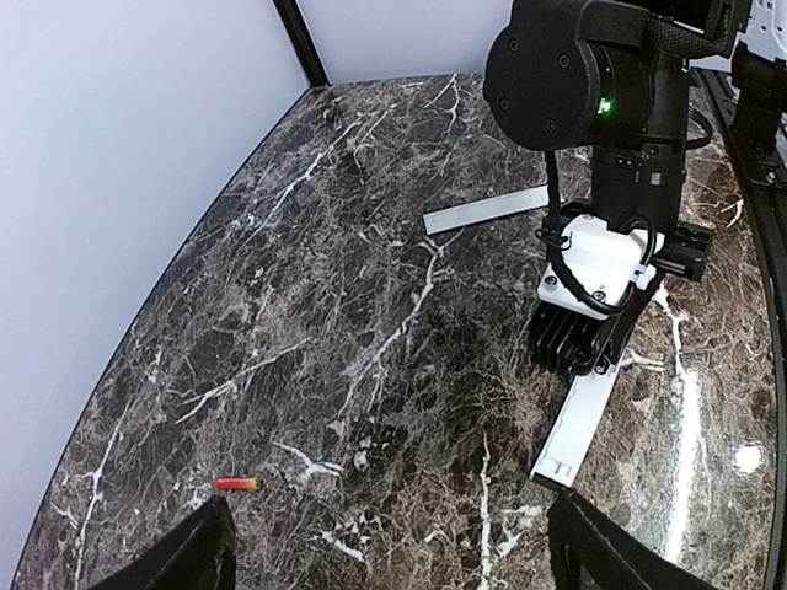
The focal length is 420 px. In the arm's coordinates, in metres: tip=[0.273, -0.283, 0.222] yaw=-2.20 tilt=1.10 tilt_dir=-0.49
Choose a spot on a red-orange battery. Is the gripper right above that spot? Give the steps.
Red-orange battery: at (230, 484)
Spot straight below the gripper: (469, 554)
Offset right in the picture ≈ -0.195 m
Offset up in the picture ≈ 0.057 m
Picture right, in the arm's axes = (cos(yaw), sin(yaw)) = (cos(-2.20), sin(-2.20)) = (-0.589, -0.808)
Picture up, in the arm's axes = (-sin(yaw), cos(yaw)) = (0.808, -0.589)
Move = offset right * picture right + offset up * picture up = -0.195 * (-0.589, -0.808) + 0.057 * (0.808, -0.589) = (0.161, 0.124) m
Target = tip + move = (0.273, -0.283) + (0.161, 0.124) = (0.434, -0.159) m
Length of the move = sqrt(0.161^2 + 0.124^2) = 0.203 m
Lined up (within 0.02 m)? 0.203 >= 0.02, so no
